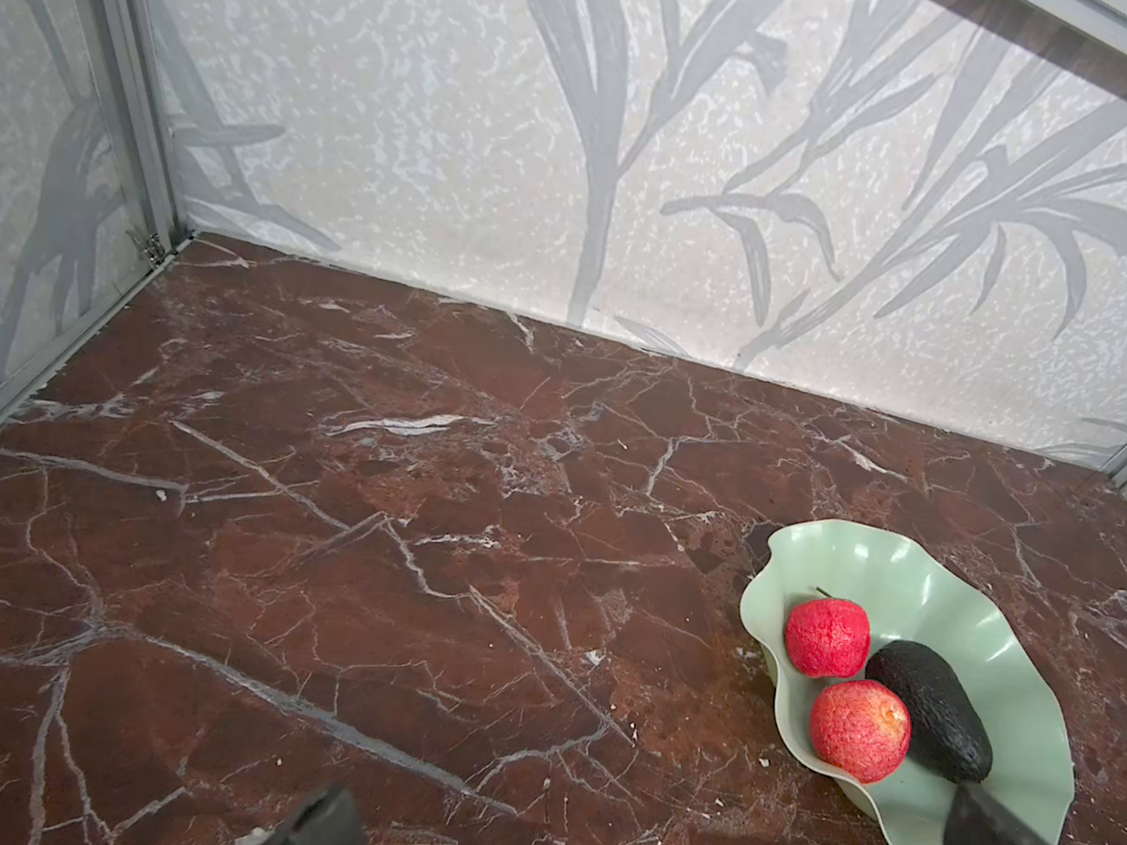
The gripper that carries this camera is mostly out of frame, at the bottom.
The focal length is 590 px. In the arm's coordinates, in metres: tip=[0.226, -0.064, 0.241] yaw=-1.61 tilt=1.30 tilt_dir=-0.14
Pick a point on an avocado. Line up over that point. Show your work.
Avocado: pixel (949, 737)
Where the gripper would land: below the image
Offset right in the image ≈ 0.270 m
Offset up in the image ≈ 0.133 m
Image right, in the arm's axes = (cos(yaw), sin(yaw)) = (cos(-1.61), sin(-1.61)) = (-0.039, -0.999)
Image up, in the arm's axes = (-sin(yaw), cos(yaw)) = (0.999, -0.039)
Move = offset right × image right + offset up × image up = 0.270 × (-0.039, -0.999) + 0.133 × (0.999, -0.039) = (0.122, -0.275) m
Goal = tip + move = (0.226, -0.064) + (0.122, -0.275) = (0.348, -0.339) m
Distance to move = √(0.122² + (-0.275)²) = 0.301 m
Lined up before the move (within 0.02 m)? 0.301 ≥ 0.02, so no
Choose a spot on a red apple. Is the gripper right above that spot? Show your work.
Red apple: pixel (861, 719)
Where the gripper would land: below the image
Offset right in the image ≈ 0.203 m
Offset up in the image ≈ 0.133 m
Image right, in the arm's axes = (cos(yaw), sin(yaw)) = (cos(-1.61), sin(-1.61)) = (-0.039, -0.999)
Image up, in the arm's axes = (-sin(yaw), cos(yaw)) = (0.999, -0.039)
Move = offset right × image right + offset up × image up = 0.203 × (-0.039, -0.999) + 0.133 × (0.999, -0.039) = (0.125, -0.208) m
Goal = tip + move = (0.226, -0.064) + (0.125, -0.208) = (0.351, -0.272) m
Distance to move = √(0.125² + (-0.208)²) = 0.243 m
Lined up (within 0.02 m)? 0.243 ≥ 0.02, so no
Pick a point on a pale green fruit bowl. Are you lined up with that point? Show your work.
Pale green fruit bowl: pixel (867, 565)
Where the gripper would land: below the image
Offset right in the image ≈ 0.252 m
Offset up in the image ≈ 0.260 m
Image right, in the arm's axes = (cos(yaw), sin(yaw)) = (cos(-1.61), sin(-1.61)) = (-0.039, -0.999)
Image up, in the arm's axes = (-sin(yaw), cos(yaw)) = (0.999, -0.039)
Move = offset right × image right + offset up × image up = 0.252 × (-0.039, -0.999) + 0.260 × (0.999, -0.039) = (0.250, -0.262) m
Goal = tip + move = (0.226, -0.064) + (0.250, -0.262) = (0.476, -0.326) m
Distance to move = √(0.250² + (-0.262)²) = 0.362 m
Lined up (within 0.02 m)? 0.362 ≥ 0.02, so no
